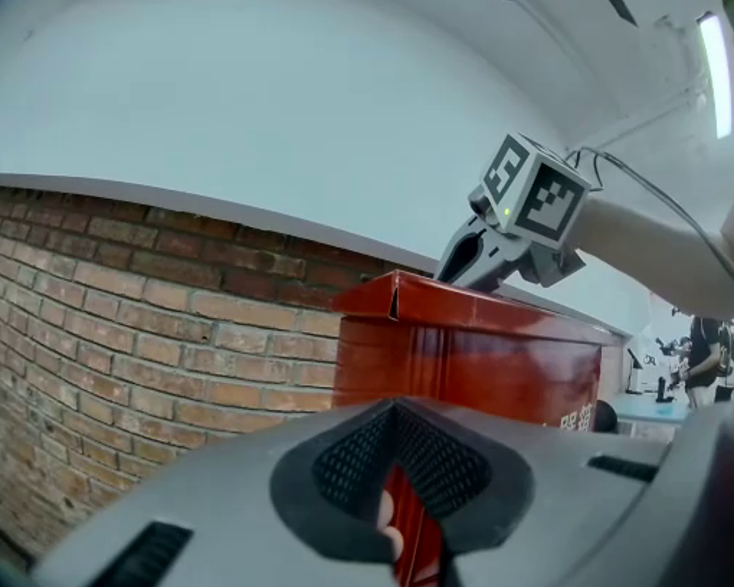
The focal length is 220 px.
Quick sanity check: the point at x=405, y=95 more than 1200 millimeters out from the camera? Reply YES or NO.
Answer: NO
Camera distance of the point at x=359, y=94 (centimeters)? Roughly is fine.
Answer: 46 centimeters
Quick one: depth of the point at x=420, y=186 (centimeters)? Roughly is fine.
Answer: 47 centimeters
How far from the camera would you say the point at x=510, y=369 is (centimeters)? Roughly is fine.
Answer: 13 centimeters
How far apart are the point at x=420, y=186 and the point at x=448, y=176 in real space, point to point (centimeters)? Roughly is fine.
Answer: 12 centimeters
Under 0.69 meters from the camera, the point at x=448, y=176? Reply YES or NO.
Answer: YES
